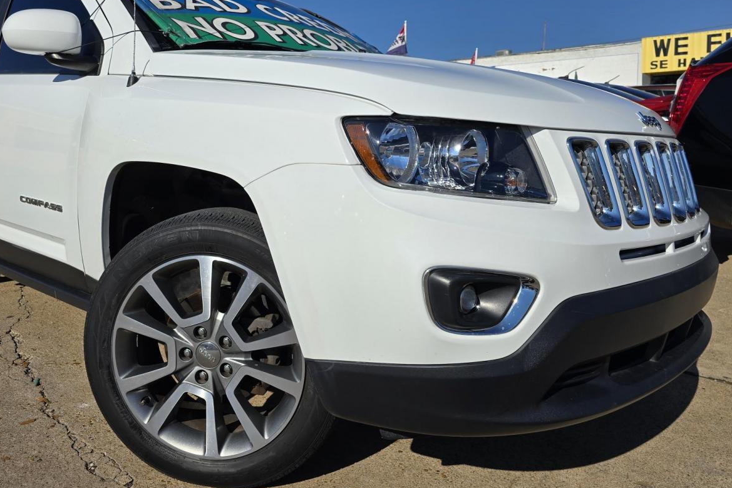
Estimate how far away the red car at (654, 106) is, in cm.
692.2
